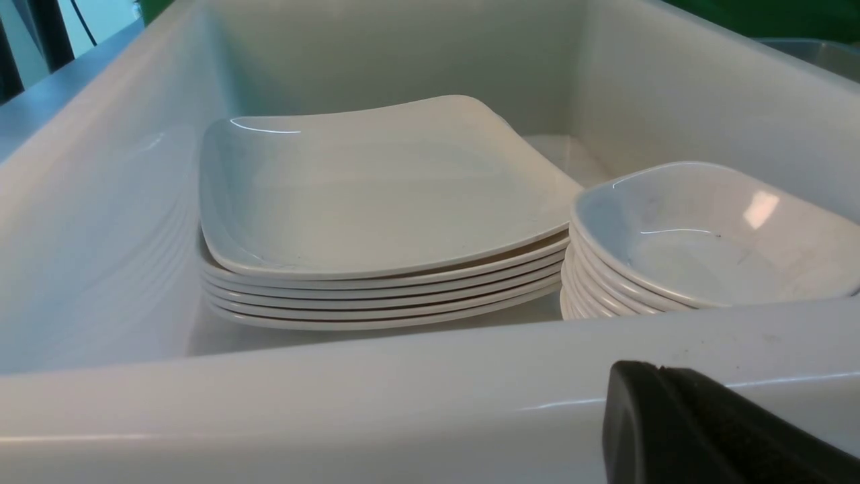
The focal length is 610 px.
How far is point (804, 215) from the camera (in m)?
0.303
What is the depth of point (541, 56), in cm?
57.7
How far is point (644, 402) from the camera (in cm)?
8.7
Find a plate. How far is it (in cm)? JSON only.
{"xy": [341, 192], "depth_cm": 41.6}
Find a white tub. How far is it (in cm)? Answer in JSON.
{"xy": [634, 89], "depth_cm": 50.0}
